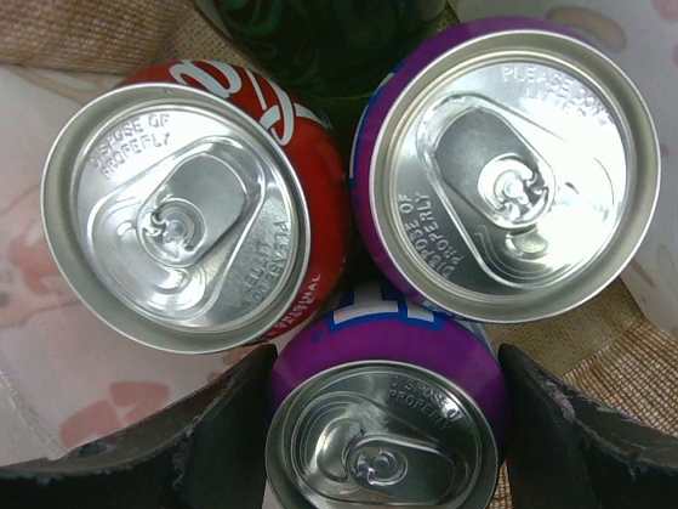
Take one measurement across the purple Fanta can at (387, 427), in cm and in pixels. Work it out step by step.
Physical span ~ 5.6 cm
Edges: (272, 373), (496, 478)
Span in the image = sqrt((496 - 272)**2 + (478 - 373)**2) = 247 px
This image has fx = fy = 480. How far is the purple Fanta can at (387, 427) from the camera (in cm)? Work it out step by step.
Distance = focal length * physical span / span in the image = 480 * 5.6 / 247 = 10.9 cm
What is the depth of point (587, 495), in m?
0.074
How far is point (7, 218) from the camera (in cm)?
10.7
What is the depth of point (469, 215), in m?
0.092
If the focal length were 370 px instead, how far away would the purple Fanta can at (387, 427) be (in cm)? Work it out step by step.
Distance = focal length * physical span / span in the image = 370 * 5.6 / 247 = 8.4 cm
